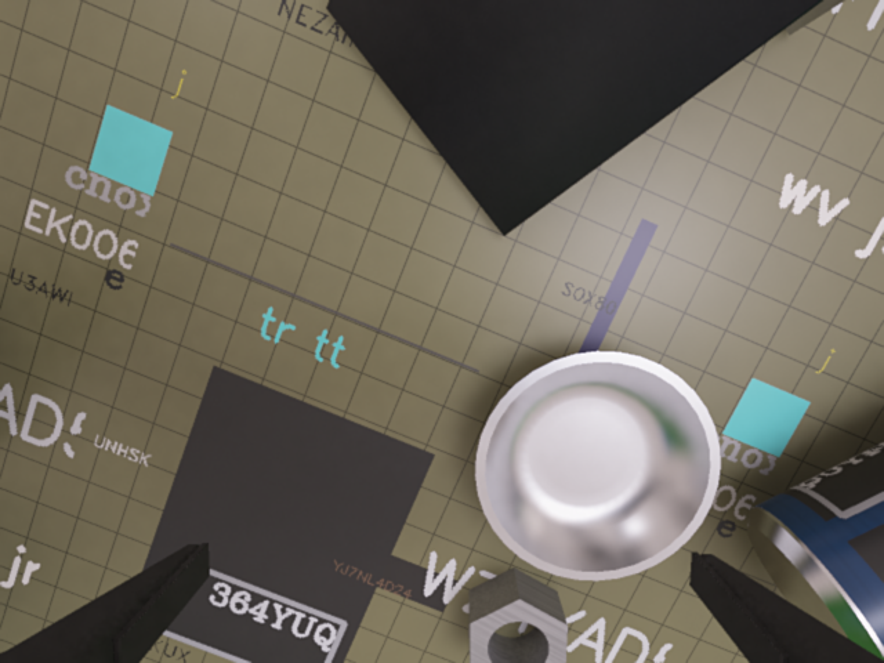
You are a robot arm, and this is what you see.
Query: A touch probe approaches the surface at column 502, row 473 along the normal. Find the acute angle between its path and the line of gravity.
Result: 47°
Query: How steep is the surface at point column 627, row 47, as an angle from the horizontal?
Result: 47°
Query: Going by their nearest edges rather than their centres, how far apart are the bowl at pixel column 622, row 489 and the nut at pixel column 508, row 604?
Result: 1.3 cm
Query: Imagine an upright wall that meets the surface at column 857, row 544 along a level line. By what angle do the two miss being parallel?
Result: 34°
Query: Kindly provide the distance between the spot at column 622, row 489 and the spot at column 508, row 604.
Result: 5.4 cm
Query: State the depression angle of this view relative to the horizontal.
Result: 80°
